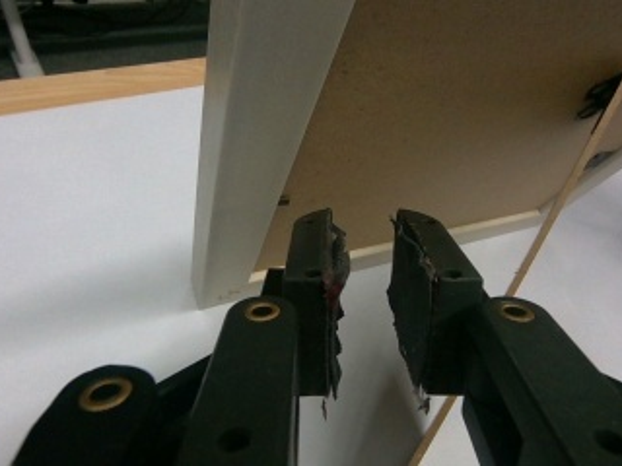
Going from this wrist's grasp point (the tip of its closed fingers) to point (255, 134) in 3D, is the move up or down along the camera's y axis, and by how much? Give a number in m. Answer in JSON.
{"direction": "up", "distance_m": 0.034}

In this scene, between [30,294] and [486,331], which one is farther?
[30,294]

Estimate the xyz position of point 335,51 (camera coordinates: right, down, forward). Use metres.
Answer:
(0.006, -0.046, 0.106)

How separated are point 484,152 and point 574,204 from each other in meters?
0.201

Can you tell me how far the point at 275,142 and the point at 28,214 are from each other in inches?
7.39

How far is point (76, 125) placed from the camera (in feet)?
0.977

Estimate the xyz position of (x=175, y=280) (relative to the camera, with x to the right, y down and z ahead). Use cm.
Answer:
(-7.1, 2.5, 22.5)

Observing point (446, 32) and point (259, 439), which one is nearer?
point (259, 439)

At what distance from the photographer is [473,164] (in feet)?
0.640

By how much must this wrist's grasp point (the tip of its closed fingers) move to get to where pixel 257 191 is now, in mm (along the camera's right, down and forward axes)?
(-31, -21, 26)

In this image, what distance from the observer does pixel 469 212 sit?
0.253 metres

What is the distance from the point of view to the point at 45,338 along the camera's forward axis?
19.2cm

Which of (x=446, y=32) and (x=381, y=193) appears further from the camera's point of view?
(x=381, y=193)

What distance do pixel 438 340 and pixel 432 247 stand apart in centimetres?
1.9

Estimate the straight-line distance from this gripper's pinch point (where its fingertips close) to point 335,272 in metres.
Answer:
0.027

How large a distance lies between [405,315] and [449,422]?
5.21 inches

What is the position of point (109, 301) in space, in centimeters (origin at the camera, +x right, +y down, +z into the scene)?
(-9.9, 3.4, 21.0)

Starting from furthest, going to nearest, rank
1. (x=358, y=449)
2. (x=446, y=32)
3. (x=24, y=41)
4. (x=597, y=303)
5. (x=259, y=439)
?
(x=24, y=41) → (x=597, y=303) → (x=358, y=449) → (x=446, y=32) → (x=259, y=439)

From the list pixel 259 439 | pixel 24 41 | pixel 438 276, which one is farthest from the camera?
pixel 24 41

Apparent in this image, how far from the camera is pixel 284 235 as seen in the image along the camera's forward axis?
0.192 m

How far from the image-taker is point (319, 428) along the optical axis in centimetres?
18.5

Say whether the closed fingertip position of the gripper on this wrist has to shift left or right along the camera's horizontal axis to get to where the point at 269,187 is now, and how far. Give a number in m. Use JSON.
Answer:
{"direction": "left", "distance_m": 0.027}

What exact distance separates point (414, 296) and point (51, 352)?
17.4 cm

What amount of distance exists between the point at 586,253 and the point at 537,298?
0.241 ft

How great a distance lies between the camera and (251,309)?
0.073 metres

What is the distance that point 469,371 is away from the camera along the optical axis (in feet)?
0.248

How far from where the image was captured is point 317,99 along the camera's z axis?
0.119m
